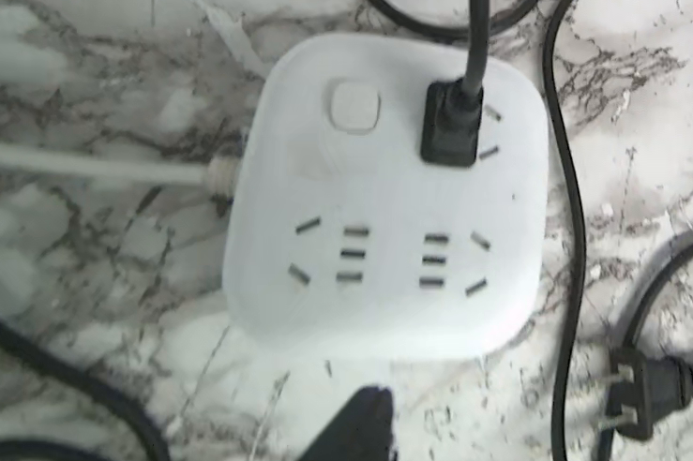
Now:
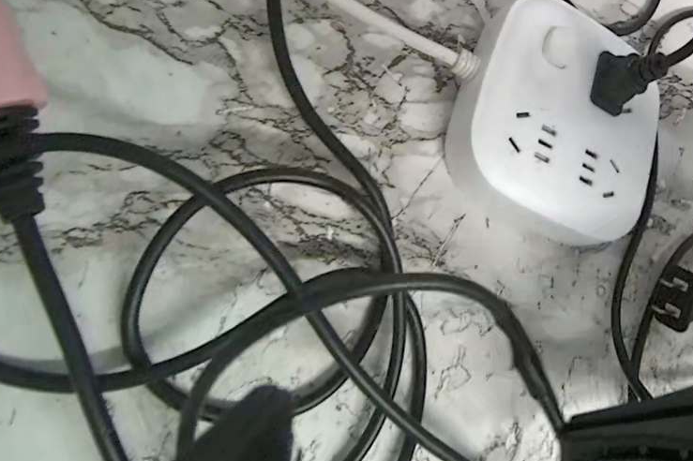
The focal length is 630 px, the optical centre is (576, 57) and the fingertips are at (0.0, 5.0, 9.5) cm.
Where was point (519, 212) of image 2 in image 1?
[352, 351]
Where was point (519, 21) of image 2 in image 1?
[283, 89]
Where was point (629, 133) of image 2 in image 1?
[499, 182]
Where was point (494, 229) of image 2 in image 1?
[339, 374]
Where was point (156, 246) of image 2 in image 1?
out of view
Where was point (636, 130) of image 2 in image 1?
[510, 174]
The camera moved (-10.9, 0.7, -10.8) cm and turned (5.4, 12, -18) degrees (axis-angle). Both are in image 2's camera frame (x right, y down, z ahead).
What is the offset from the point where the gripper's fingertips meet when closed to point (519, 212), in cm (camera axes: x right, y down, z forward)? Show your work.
In image 1: (352, 351)
Lens distortion: small
Without the rotation = (352, 351) rotated by (-5.4, -12, 18) degrees = (65, 346)
Disparity in x = 65 − 519 = -454 px
Pixels from centre = 65 − 576 = -511 px
Depth = (focal length × move right − pixels from centre × move ahead) / disparity = (630 × (-10.9) − (-511) × (-10.8)) / (-454) = (-6867 − 5518.8) / (-454) = -12385.8 / (-454) = 27.3 cm
Right of the camera ≈ -2.4 cm
Down from the camera ≈ 6.3 cm
From the fingertips = (right, down, depth) − fingertips = (-2.4, 6.3, 27.3) − (0.0, 5.0, 9.5) = (-2.4, 1.3, 17.8) cm
Would closing now pinch that exact spot? no
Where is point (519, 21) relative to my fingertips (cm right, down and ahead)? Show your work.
In image 1: (283, 89)
Lens distortion: small
Without the rotation = (283, 89) rotated by (-5.4, -12, 18) degrees = (99, 29)
Disparity in x = 99 − 519 = -420 px
Pixels from centre = 99 − 576 = -477 px
Depth = (focal length × move right − pixels from centre × move ahead) / disparity = (630 × (-10.9) − (-477) × (-10.8)) / (-420) = (-6867 − 5151.6) / (-420) = -12018.6 / (-420) = 28.6 cm
Right of the camera = (x − centre x) × depth / focal length = (519 − 576) × 28.6 / 630 = -2.6 cm
Down from the camera = (y − centre y) × depth / focal length = (21 − 57) × 28.6 / 630 = -1.6 cm
From the fingertips = (right, down, depth) − fingertips = (-2.6, -1.6, 28.6) − (0.0, 5.0, 9.5) = (-2.6, -6.6, 19.1) cm
Would closing now pinch that exact spot? no
